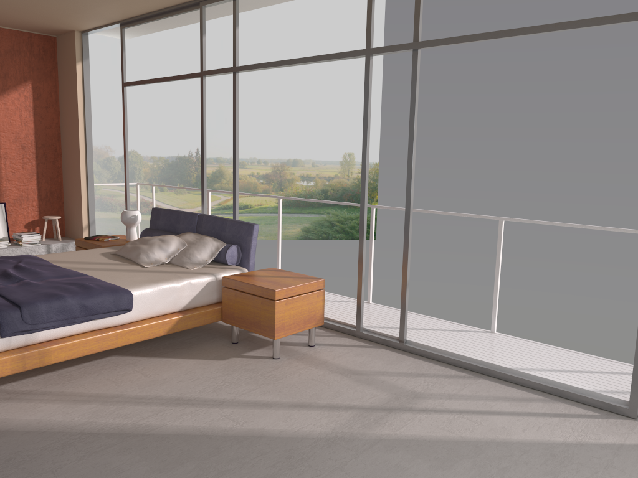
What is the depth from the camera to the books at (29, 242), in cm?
751.4
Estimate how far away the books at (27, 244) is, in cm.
753.5
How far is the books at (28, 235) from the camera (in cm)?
752.0
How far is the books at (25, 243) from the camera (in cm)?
753.6
